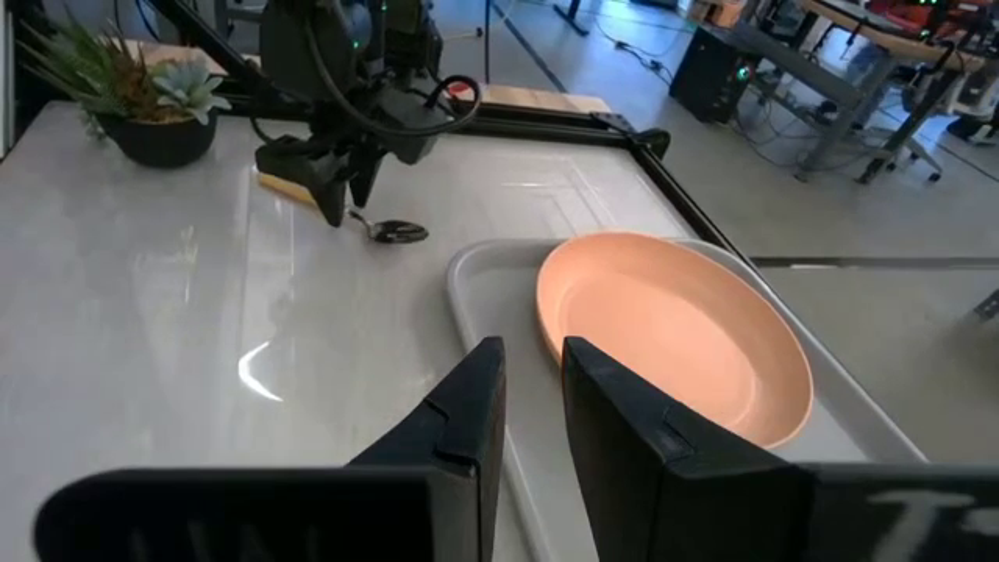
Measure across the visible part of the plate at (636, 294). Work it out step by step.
Actual size ~ 24.8 cm
Opposite edges: (542, 269), (812, 385)
Apparent size = sqrt((812 - 542)**2 + (385 - 269)**2) = 294 px
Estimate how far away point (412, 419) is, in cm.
7.0
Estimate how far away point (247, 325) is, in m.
0.381
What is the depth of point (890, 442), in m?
0.424
